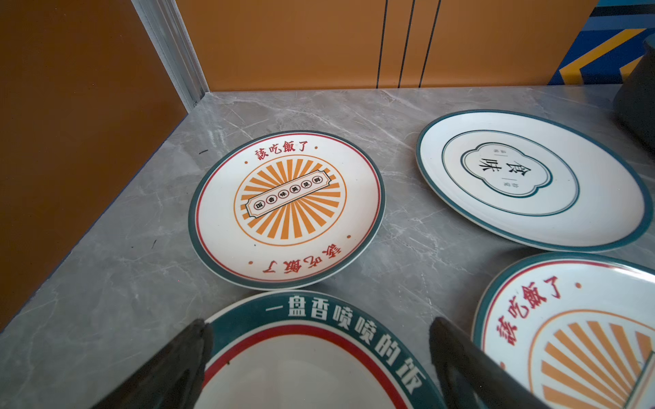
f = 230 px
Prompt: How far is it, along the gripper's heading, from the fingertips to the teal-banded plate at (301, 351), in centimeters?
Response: 3.1cm.

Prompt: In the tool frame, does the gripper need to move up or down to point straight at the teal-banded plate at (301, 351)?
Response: Down.

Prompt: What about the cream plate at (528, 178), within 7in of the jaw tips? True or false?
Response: False.

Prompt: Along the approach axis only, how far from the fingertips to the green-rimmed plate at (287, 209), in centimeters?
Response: 13.4cm.

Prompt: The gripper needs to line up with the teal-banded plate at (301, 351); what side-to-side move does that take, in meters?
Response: Left by 0.010m.

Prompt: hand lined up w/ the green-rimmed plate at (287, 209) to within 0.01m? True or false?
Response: False.

